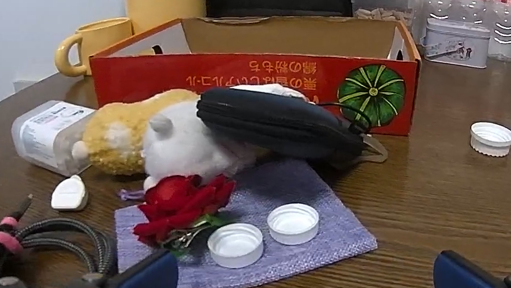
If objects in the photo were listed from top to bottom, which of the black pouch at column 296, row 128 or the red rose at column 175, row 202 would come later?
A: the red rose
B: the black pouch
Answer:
A
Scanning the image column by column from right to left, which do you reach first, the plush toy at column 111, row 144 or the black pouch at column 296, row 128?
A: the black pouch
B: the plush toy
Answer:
A
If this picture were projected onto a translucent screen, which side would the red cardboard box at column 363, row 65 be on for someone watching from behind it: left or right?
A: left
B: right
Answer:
A
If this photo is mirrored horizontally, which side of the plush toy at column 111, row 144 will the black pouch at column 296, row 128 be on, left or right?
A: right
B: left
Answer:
B
